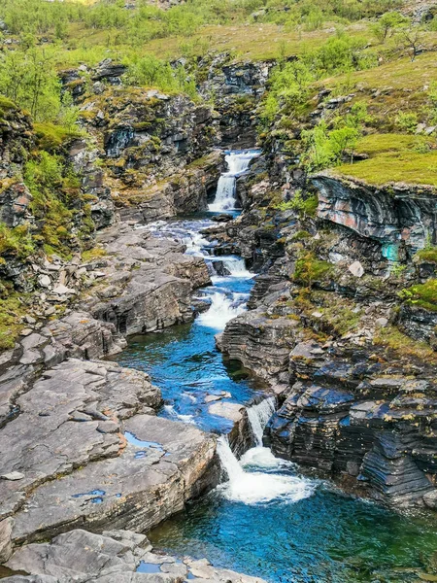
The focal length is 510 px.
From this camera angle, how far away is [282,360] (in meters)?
39.1

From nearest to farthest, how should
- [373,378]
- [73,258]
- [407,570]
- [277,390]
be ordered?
1. [407,570]
2. [373,378]
3. [277,390]
4. [73,258]

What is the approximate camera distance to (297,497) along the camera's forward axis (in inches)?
1092

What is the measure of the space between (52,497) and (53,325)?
20441 millimetres

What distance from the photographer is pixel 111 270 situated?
53.8m

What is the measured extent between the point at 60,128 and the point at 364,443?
5514 centimetres

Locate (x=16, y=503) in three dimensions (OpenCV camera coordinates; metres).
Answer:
(-9.27, 9.72, 23.14)

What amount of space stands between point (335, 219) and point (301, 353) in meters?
12.2

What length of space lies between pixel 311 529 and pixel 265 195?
167 ft

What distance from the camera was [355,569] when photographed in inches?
888

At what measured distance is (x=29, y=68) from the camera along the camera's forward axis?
67.9 metres

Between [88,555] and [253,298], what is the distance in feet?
109

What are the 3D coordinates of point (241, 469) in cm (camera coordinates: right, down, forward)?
(138, 1075, 3050)

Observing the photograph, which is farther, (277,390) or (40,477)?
(277,390)

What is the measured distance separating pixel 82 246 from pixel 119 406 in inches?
1173

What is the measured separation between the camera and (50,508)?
23109 millimetres

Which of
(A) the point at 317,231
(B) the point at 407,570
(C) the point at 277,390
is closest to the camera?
(B) the point at 407,570

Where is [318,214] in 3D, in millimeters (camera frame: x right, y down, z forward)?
(8475, -6573, 43031)

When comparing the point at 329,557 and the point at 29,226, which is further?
the point at 29,226

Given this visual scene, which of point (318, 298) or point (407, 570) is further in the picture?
point (318, 298)

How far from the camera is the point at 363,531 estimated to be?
2498cm

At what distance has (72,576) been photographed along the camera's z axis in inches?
747

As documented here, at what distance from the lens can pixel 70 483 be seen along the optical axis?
25.0 metres
